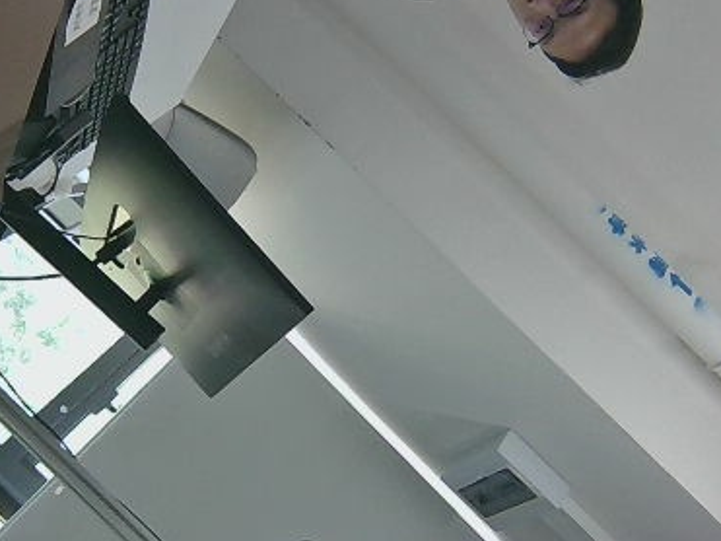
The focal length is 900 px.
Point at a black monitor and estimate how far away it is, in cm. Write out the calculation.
Location: (171, 267)
Endpoints: (88, 184), (250, 362)
Size in pixels = √((250 − 88)² + (362 − 184)²) = 241 px
Real size ≈ 31.2 cm
Depth = focal length × real size ÷ size in pixels = 900 × 31.2 ÷ 241 = 116.5 cm
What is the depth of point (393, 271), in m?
2.474
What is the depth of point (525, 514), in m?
2.654
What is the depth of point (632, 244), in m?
2.417
